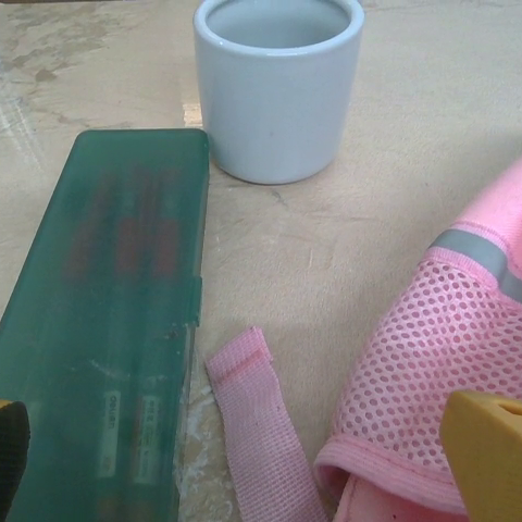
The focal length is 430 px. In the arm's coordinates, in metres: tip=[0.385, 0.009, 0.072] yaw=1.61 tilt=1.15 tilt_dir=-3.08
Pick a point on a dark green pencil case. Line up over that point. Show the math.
Dark green pencil case: at (108, 295)
Going straight down, the gripper lands at: (239, 479)
Offset right in the picture ≈ -0.046 m
Offset up in the picture ≈ 0.055 m
Picture right, in the arm's axes = (cos(yaw), sin(yaw)) = (cos(1.61), sin(1.61)) = (-0.039, 0.999)
Picture up, in the arm's axes = (-sin(yaw), cos(yaw)) = (-0.999, -0.039)
Move = offset right × picture right + offset up × picture up = -0.046 × (-0.039, 0.999) + 0.055 × (-0.999, -0.039) = (-0.053, -0.048) m
New position = tip + move = (0.385, 0.009) + (-0.053, -0.048) = (0.332, -0.039) m
Distance to move = √((-0.053)² + (-0.048)²) = 0.072 m
Lined up before the move (within 0.02 m)? 0.072 ≥ 0.02, so no
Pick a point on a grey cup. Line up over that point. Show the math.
Grey cup: at (276, 88)
Going straight down, the gripper lands at: (239, 479)
Offset right in the picture ≈ 0.018 m
Offset up in the picture ≈ 0.138 m
Picture right, in the arm's axes = (cos(yaw), sin(yaw)) = (cos(1.61), sin(1.61)) = (-0.039, 0.999)
Picture up, in the arm's axes = (-sin(yaw), cos(yaw)) = (-0.999, -0.039)
Move = offset right × picture right + offset up × picture up = 0.018 × (-0.039, 0.999) + 0.138 × (-0.999, -0.039) = (-0.139, 0.013) m
New position = tip + move = (0.385, 0.009) + (-0.139, 0.013) = (0.246, 0.022) m
Distance to move = √((-0.139)² + 0.013²) = 0.140 m
Lined up before the move (within 0.02 m)? 0.140 ≥ 0.02, so no
